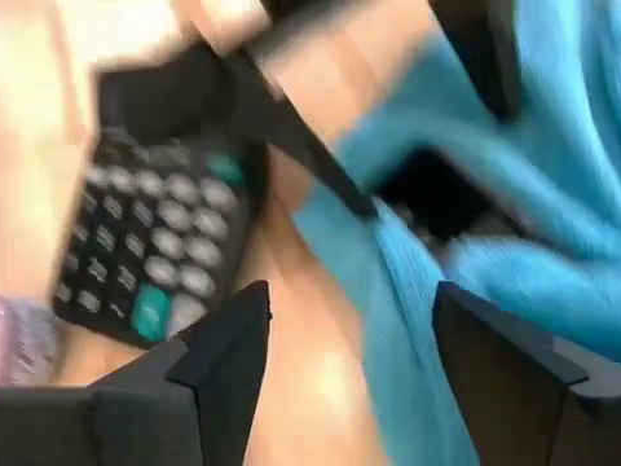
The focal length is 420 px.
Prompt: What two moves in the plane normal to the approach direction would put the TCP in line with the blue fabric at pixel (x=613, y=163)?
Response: 0.112 m right and 0.021 m up in the gripper's own frame.

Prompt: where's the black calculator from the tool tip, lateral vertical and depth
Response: The move is 0.085 m left, 0.002 m up and 0.109 m forward.

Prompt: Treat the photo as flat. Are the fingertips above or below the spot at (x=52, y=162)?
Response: The fingertips appear below the spot at (x=52, y=162) in the photo.

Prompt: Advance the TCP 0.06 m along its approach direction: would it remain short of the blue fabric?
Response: Yes

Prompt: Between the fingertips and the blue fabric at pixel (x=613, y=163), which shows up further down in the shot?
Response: In the shot, the fingertips appear further down.

